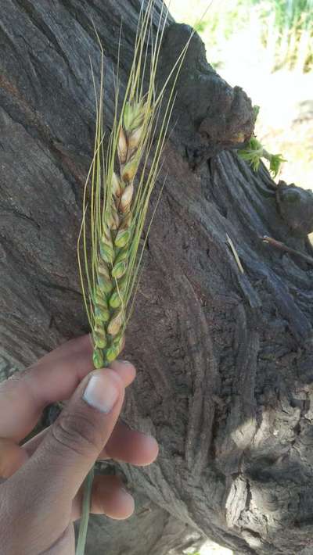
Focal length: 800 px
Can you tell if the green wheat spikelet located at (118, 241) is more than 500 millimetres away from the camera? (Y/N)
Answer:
N.
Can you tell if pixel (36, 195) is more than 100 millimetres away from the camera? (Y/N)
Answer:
Y.
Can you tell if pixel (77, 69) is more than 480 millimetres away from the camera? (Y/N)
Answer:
N.
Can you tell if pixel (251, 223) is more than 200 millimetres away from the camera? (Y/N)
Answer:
Y.
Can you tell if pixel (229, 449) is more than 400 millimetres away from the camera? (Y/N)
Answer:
N.
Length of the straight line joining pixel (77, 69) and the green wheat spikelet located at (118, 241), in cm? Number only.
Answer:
7
